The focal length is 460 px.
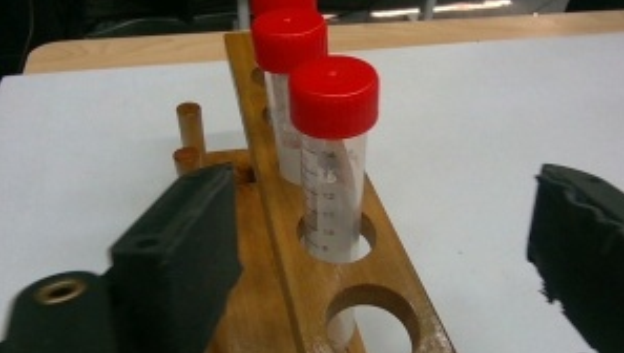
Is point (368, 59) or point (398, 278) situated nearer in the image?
point (398, 278)

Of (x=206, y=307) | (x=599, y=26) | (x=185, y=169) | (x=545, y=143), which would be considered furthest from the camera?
(x=599, y=26)

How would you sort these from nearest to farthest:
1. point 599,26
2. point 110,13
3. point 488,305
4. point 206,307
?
point 206,307, point 488,305, point 599,26, point 110,13

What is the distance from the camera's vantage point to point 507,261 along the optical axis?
233mm

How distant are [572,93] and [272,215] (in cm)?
34.1

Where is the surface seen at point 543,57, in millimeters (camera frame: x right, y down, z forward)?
(219, -112, 417)

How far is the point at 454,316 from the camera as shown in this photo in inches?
8.17

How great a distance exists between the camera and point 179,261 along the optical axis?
2.75 inches

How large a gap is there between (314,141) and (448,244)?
0.163 metres

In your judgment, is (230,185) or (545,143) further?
(545,143)

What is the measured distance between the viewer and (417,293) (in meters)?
0.116

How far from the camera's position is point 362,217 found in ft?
0.450

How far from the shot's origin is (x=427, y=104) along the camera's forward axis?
0.345 m

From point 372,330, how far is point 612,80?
0.347m

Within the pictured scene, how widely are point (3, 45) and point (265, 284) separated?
4.510 feet

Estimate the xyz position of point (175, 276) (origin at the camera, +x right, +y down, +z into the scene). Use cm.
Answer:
(-2.0, 1.5, 6.9)

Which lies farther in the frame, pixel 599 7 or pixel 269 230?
pixel 599 7

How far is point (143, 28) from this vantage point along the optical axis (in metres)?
1.793

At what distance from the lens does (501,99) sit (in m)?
0.355

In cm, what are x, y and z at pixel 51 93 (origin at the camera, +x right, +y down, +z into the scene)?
(-18.0, -5.8, 32.8)

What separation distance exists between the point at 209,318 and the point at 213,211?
0.019 meters

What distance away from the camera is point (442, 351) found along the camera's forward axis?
10.3 centimetres

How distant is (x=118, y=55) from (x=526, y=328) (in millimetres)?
383
